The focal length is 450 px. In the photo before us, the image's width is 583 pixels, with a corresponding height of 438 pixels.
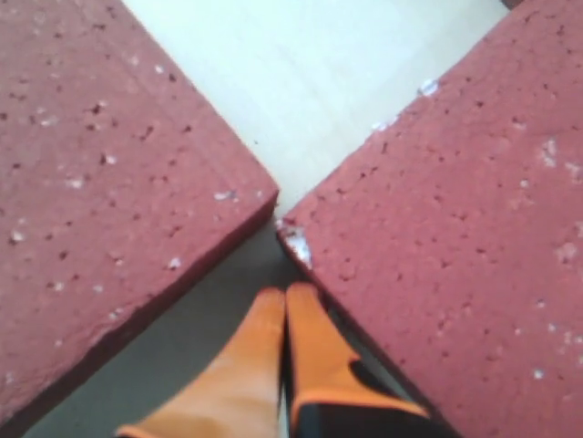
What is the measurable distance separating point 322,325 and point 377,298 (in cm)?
1.6

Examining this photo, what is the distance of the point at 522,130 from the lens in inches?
4.34

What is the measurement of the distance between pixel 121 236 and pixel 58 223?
0.014m

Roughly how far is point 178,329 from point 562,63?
130 mm

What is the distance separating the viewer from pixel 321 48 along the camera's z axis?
15.6 cm

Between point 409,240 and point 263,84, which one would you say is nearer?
point 409,240

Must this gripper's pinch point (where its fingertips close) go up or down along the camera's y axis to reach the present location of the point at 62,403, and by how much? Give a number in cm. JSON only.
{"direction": "down", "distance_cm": 2.9}

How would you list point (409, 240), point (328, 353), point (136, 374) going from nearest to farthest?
point (328, 353) → point (409, 240) → point (136, 374)

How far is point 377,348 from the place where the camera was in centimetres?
10.4

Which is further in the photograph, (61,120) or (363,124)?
(363,124)

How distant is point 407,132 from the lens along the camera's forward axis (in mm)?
108

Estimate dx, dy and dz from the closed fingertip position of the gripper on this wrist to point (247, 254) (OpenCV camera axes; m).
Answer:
(-0.013, -0.015, 0.025)

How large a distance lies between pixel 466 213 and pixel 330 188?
0.033 metres

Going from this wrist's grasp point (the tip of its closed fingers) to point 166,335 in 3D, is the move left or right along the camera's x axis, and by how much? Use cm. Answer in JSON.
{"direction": "left", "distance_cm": 3.8}

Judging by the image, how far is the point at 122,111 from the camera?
0.102 meters

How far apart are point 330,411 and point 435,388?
45mm

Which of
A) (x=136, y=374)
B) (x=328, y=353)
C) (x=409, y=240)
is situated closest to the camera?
(x=328, y=353)

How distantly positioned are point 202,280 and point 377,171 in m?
0.069

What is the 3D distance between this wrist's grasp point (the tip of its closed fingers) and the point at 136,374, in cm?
5.5

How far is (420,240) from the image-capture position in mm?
105

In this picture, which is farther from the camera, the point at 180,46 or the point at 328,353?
the point at 180,46

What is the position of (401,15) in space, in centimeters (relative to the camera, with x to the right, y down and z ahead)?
(3.9, -6.5, 15.9)

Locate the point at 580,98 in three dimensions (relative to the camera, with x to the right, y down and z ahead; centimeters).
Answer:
(7.2, -2.5, 11.2)

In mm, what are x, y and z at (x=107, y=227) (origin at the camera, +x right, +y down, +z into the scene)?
(-40, 6, 98)

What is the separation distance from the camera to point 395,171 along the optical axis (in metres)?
0.107

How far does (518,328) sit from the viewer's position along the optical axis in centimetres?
10.3

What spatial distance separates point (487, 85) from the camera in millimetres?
111
